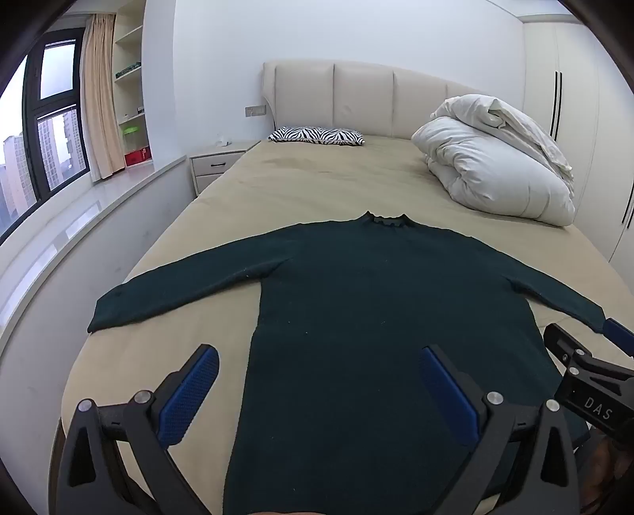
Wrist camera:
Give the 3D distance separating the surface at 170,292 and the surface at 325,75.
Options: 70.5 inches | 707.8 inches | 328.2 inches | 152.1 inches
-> 70.5 inches
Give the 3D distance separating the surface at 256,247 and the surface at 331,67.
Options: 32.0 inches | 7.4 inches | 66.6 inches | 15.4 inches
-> 66.6 inches
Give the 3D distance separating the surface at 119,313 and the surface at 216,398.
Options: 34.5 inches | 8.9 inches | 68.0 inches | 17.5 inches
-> 8.9 inches
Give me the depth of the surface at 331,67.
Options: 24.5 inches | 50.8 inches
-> 50.8 inches
